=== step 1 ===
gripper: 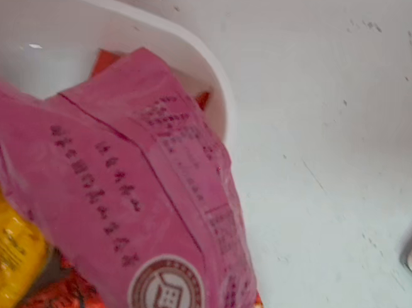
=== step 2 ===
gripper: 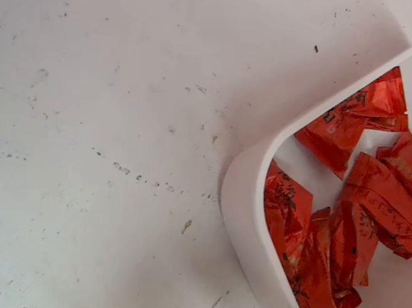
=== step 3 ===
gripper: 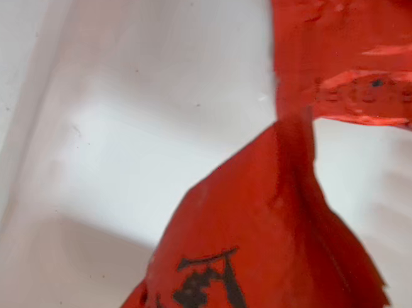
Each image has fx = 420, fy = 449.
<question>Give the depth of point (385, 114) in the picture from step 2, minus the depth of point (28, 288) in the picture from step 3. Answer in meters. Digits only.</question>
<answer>0.172</answer>
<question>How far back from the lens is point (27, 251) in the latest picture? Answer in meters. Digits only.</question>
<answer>0.181</answer>
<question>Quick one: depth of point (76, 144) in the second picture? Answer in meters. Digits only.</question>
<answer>0.260</answer>
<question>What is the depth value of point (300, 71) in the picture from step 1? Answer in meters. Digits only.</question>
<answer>0.301</answer>
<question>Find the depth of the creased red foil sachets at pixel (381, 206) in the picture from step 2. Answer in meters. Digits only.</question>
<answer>0.347</answer>
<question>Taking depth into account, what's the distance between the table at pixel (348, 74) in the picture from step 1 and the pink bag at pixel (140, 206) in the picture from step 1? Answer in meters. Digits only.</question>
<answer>0.261</answer>
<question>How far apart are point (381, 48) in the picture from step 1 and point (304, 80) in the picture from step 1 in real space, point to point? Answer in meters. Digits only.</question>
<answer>0.067</answer>
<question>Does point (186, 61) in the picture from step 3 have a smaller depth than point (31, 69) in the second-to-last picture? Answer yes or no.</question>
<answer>yes</answer>
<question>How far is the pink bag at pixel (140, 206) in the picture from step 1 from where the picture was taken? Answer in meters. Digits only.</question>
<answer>0.084</answer>
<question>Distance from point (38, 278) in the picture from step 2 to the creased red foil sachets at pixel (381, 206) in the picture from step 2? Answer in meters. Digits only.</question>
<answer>0.263</answer>
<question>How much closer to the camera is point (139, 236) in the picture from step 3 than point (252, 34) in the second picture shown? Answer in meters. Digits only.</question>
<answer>0.149</answer>
